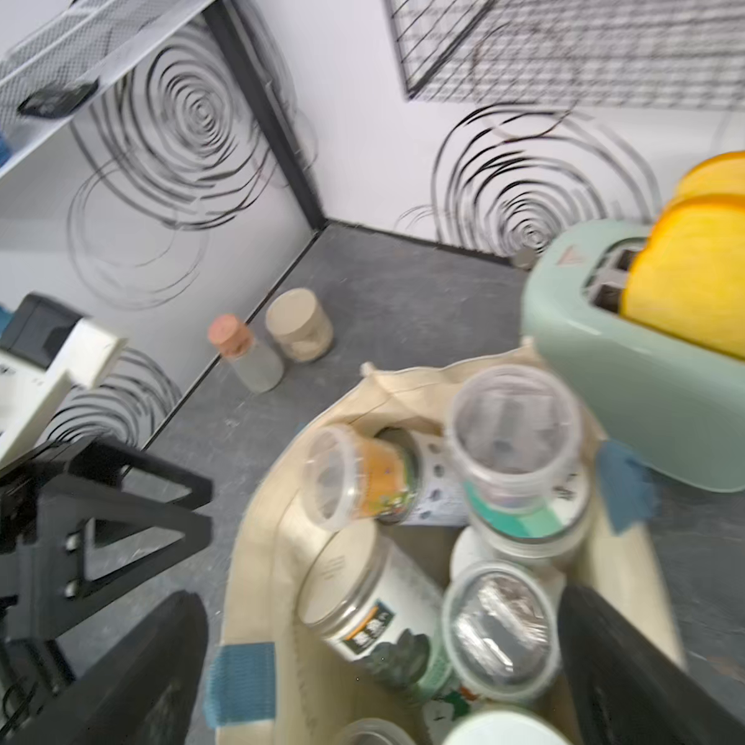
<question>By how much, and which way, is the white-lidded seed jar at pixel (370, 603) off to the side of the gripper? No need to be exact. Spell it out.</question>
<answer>One centimetre to the left.</answer>
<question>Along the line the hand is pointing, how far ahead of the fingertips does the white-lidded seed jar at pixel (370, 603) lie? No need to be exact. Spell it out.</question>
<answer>Twelve centimetres.</answer>
